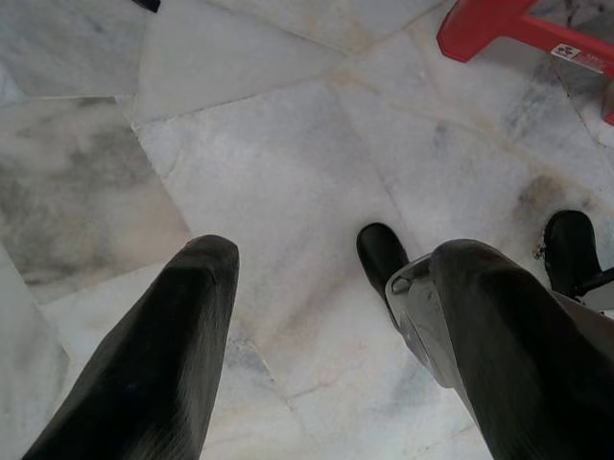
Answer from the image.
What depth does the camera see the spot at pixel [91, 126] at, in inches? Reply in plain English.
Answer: I'd estimate 26.2 inches.
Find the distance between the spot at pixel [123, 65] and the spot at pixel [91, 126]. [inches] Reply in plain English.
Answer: ~4.6 inches
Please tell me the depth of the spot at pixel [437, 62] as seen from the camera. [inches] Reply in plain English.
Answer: Around 24.4 inches.
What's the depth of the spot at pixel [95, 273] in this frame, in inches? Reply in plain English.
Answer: Depth: 26.8 inches.
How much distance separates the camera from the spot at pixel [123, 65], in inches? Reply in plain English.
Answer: Approximately 25.7 inches.
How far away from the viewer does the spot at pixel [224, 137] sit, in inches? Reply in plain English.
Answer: Close to 25.5 inches.
